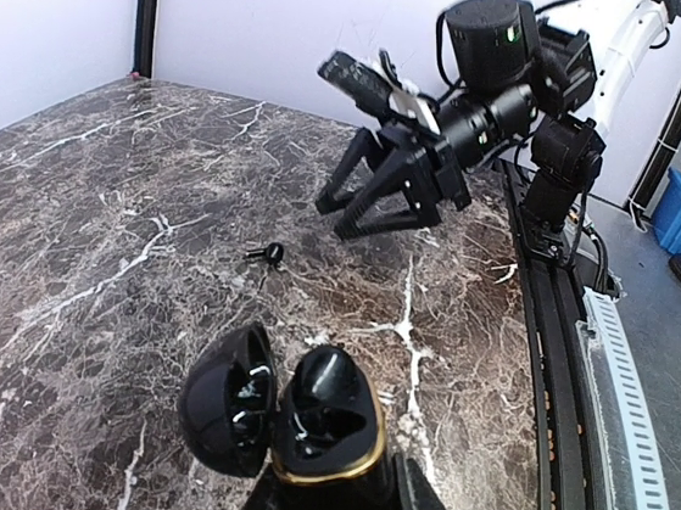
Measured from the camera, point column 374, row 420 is 3.0 in away.
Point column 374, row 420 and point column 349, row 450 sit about 0.4 in from each other.
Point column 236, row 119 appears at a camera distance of 22.9 in.
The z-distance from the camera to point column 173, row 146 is 18.9 in.
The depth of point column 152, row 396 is 8.8 in.
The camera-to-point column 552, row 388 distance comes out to 11.5 in.
